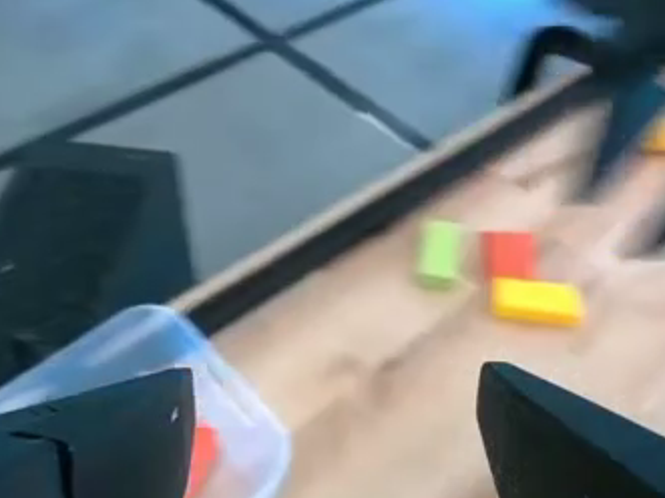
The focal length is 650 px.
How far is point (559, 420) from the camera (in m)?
0.08
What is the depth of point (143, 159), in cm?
101.7
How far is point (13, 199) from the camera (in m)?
0.97
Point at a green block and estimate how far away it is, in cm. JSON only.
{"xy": [442, 233], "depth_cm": 52.7}
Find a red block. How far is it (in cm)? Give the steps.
Position in the image: (509, 256)
Endpoints: (483, 256), (535, 253)
Size in the image = sqrt((535 - 483)^2 + (256 - 253)^2) = 52 px
Actual size: about 4.0 cm
Distance from the camera = focal length * actual size / size in the image = 650 * 4.0 / 52 = 50.0 cm
